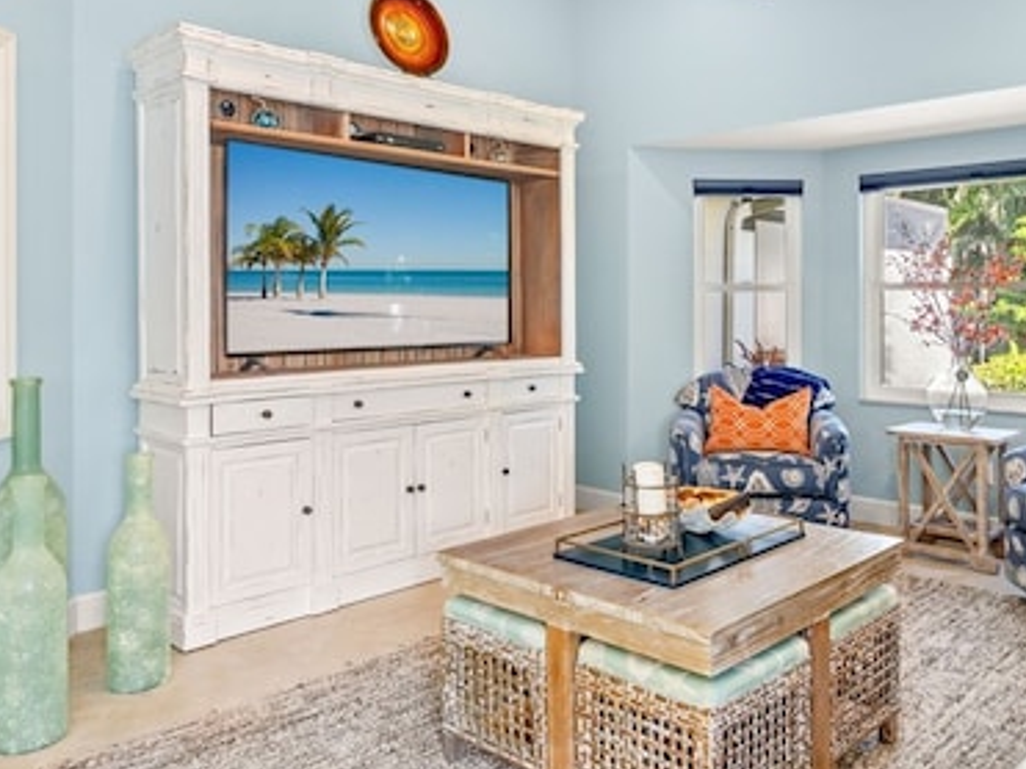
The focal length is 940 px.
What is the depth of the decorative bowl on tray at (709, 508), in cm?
270.1
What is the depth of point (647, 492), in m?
2.52
